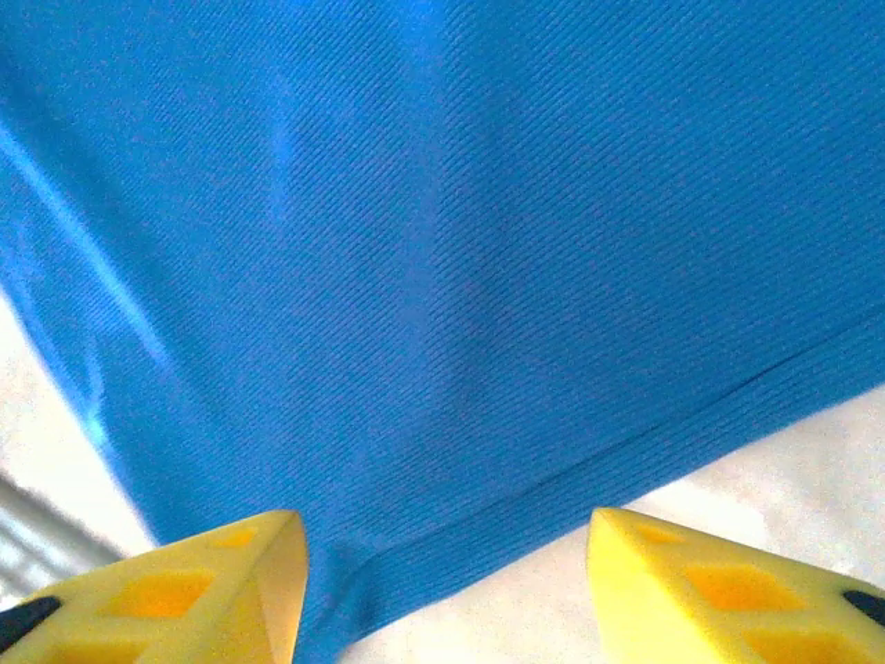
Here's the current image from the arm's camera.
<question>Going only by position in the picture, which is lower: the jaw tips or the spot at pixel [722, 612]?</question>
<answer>The spot at pixel [722, 612]</answer>
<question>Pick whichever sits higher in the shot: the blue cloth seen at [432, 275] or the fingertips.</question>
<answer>The blue cloth seen at [432, 275]</answer>
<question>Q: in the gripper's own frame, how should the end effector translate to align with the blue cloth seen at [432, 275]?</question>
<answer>Left by 3 millimeters, up by 23 millimeters</answer>
